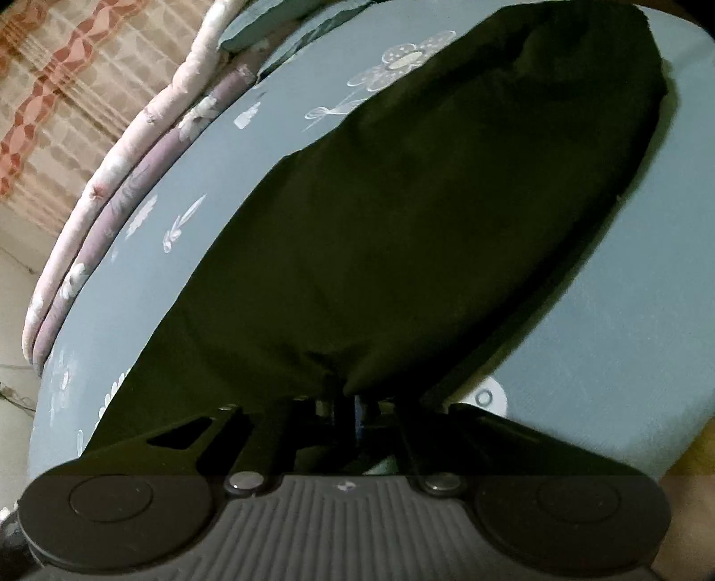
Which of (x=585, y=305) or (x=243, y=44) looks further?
(x=243, y=44)

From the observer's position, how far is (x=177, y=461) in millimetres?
60

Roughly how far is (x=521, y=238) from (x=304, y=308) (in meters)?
0.120

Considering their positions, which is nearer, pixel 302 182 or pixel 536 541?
pixel 536 541

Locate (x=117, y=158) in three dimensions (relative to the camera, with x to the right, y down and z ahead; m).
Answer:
(-0.728, -0.475, 0.793)

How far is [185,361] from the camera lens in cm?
24.0

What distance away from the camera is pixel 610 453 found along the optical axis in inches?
3.28

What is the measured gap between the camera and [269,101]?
1.739ft

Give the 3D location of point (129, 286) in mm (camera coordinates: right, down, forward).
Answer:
(-374, -37, 484)

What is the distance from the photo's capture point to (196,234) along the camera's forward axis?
381 millimetres

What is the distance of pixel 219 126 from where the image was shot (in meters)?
0.703

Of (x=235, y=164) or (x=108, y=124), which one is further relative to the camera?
(x=108, y=124)

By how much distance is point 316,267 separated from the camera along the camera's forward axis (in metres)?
0.195

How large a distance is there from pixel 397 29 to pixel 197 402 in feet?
1.942

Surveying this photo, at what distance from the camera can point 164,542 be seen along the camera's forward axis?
0.036 metres

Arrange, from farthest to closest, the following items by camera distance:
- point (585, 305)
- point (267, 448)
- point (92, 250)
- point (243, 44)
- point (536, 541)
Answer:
point (92, 250) → point (243, 44) → point (585, 305) → point (267, 448) → point (536, 541)

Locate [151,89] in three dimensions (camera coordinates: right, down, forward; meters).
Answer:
(-1.331, -1.485, 1.606)

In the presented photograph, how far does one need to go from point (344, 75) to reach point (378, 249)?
1.232ft

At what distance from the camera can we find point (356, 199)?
0.199m

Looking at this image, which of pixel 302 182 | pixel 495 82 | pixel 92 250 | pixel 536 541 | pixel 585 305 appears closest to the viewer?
pixel 536 541

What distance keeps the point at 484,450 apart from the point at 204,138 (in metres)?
0.897

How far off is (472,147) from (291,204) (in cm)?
14.0
